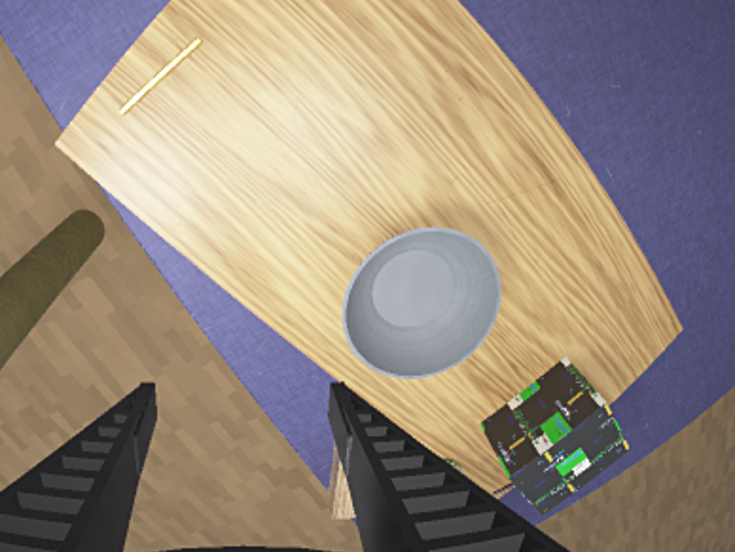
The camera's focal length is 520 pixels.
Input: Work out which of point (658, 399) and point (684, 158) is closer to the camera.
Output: point (684, 158)
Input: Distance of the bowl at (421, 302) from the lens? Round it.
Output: roughly 16 in
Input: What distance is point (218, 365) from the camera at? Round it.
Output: roughly 45 in
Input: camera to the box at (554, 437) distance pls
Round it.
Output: roughly 16 in
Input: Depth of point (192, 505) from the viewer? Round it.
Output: roughly 52 in
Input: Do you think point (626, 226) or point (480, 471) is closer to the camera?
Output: point (626, 226)
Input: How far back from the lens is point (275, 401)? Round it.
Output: roughly 17 in
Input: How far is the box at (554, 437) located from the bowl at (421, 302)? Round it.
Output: roughly 6 in
